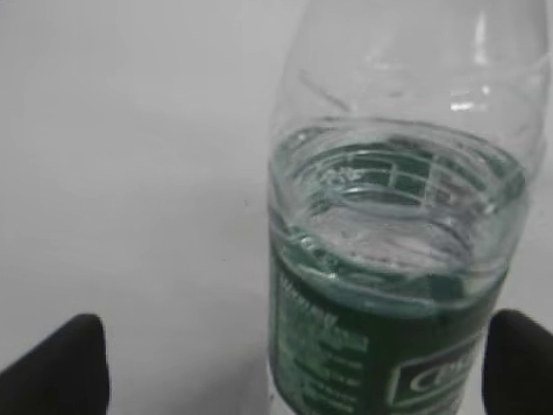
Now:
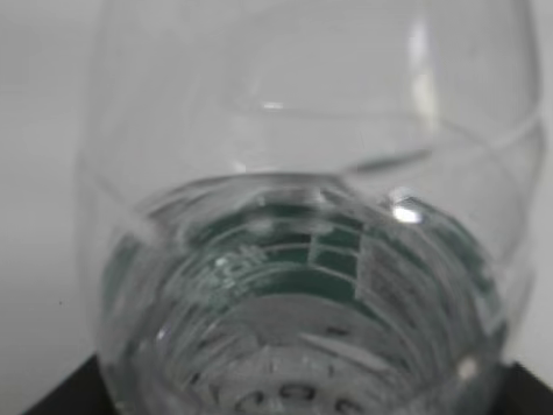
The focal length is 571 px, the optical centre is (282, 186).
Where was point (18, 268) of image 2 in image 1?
[149, 198]
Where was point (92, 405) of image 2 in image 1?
on the gripper
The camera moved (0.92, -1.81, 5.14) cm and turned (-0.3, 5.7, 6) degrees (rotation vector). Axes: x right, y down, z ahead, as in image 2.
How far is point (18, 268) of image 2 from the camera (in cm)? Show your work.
Same point in image 1: (149, 198)
Lens distortion: small
With the camera's turn undone = (149, 198) rotated by (0.3, -5.7, -6) degrees = (90, 213)
Shift in x = 90 − 18 = 72 px
Pixels from centre = 90 − 282 = -192 px
Depth = (focal length × move right − pixels from centre × move ahead) / shift = (571 × 0.92 − (-192) × 5.14) / 72 = (525.32 − (-986.88)) / 72 = 1512.2 / 72 = 21.0 cm
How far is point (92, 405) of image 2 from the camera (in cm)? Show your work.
Same point in image 1: it moves with the camera, so can't triangulate
Depth ≈ 8.4 cm
